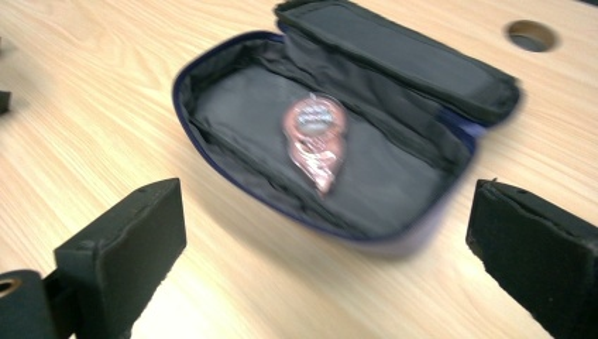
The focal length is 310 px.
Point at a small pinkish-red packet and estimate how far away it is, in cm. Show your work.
Location: (315, 139)
Edge pixels: (288, 144), (343, 144)
Apparent size = 343 − 288 = 55 px
Real size ≈ 4.1 cm
Depth = focal length × real size / apparent size = 310 × 4.1 / 55 = 23.1 cm
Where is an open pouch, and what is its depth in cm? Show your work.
Location: (388, 173)
Edge pixels: (208, 50), (458, 175)
Apparent size = √((458 − 208)² + (175 − 50)²) = 280 px
Real size ≈ 21.3 cm
Depth = focal length × real size / apparent size = 310 × 21.3 / 280 = 23.6 cm
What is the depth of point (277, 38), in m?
0.28
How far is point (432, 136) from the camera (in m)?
0.23
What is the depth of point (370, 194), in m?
0.22
